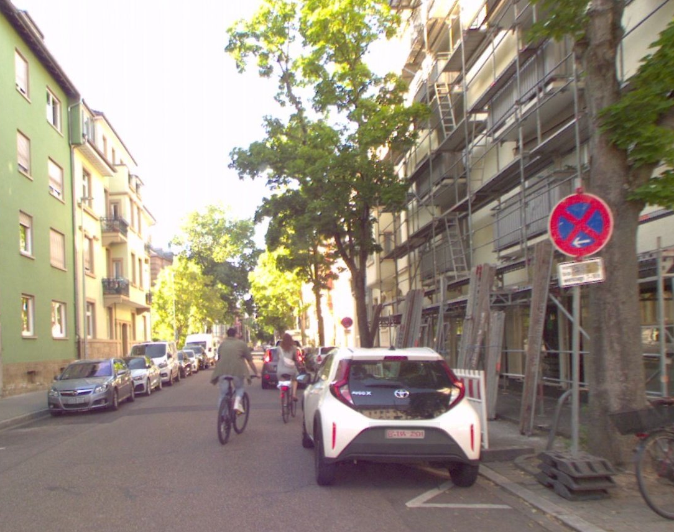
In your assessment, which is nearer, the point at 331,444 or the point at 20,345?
the point at 331,444

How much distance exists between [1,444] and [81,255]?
19344 mm

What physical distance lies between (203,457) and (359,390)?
2901 millimetres

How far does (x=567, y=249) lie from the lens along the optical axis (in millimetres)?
6291

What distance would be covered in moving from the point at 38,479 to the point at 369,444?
414 cm

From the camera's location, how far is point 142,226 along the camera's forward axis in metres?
38.4

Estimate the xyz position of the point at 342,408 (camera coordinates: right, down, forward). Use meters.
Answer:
(0.00, 1.50, 6.38)

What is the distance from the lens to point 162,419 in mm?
12468

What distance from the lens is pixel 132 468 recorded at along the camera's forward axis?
23.6ft

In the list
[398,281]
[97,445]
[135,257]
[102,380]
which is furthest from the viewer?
[135,257]

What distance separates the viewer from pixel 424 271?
21.8m

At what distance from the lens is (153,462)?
25.2 ft

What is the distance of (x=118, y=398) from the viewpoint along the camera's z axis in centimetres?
1534

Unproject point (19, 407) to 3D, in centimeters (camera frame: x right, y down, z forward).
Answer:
(-903, 389, 1546)

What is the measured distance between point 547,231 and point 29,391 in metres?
19.4

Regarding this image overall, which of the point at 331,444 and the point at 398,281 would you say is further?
the point at 398,281

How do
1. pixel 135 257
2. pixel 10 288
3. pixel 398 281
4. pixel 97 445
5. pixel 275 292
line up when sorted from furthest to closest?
pixel 275 292 → pixel 135 257 → pixel 398 281 → pixel 10 288 → pixel 97 445

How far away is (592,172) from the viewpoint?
7.17m

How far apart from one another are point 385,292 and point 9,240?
61.6ft

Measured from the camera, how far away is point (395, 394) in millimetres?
6450

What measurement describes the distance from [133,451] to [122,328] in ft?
91.5

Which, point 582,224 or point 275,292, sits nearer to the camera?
point 582,224

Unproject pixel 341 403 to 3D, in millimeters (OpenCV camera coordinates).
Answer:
(-5, 1458, 6390)
